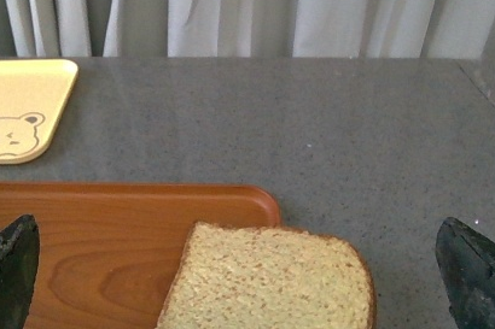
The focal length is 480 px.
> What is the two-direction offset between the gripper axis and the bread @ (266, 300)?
right 1.5 inches and down 8.0 inches
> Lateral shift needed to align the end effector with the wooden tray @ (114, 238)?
left 3.2 inches
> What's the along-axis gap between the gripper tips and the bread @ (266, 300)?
approx. 5.9 inches
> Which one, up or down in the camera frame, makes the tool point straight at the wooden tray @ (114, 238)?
down
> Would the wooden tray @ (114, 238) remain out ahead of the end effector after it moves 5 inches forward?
yes
